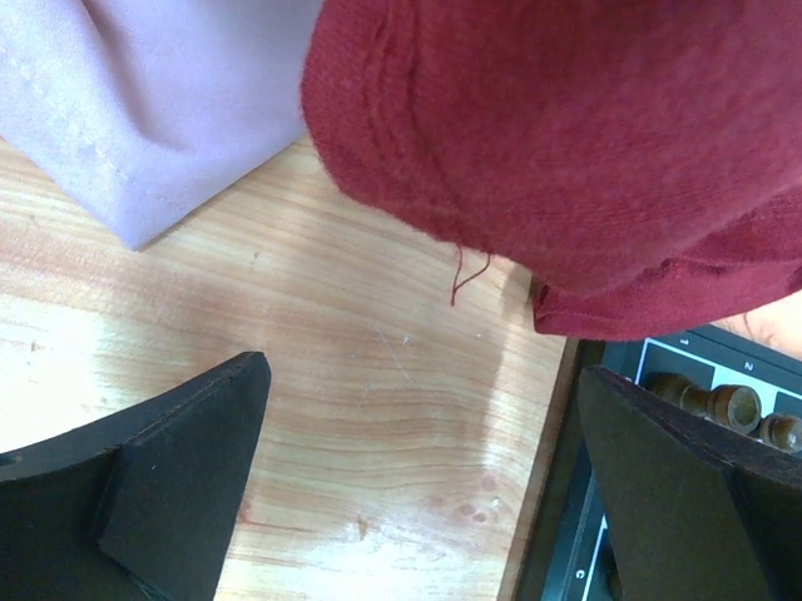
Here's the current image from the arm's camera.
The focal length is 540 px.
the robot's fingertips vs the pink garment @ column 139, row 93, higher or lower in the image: Lower.
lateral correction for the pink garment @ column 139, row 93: Left.
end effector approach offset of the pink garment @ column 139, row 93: 4.4 centimeters.
